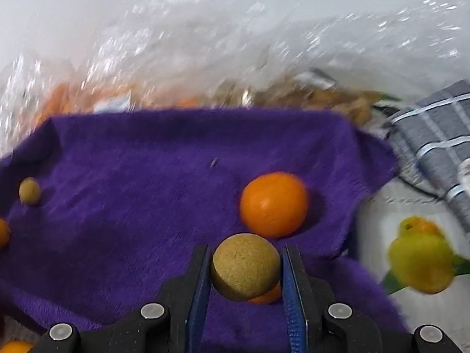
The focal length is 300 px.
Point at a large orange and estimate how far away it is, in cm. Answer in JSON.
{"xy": [274, 204], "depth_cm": 17.7}
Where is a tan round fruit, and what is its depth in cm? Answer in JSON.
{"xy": [246, 273], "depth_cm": 10.1}
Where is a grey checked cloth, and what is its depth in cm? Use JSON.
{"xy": [465, 212], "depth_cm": 16.1}
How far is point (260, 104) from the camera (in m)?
0.279
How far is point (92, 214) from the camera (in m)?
0.225
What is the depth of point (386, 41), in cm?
21.2
